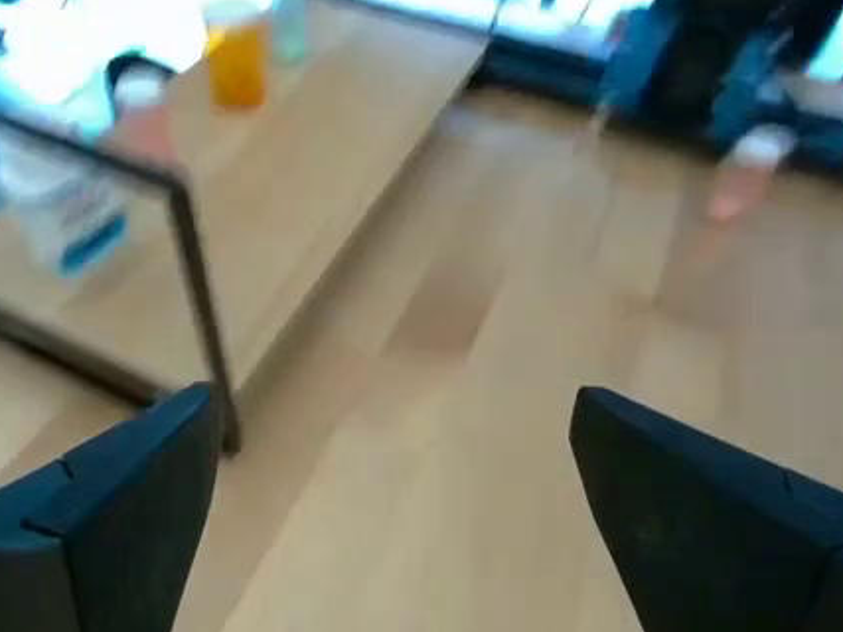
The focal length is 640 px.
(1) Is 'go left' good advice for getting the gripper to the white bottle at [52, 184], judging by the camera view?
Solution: yes
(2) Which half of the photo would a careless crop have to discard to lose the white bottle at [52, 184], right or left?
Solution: left
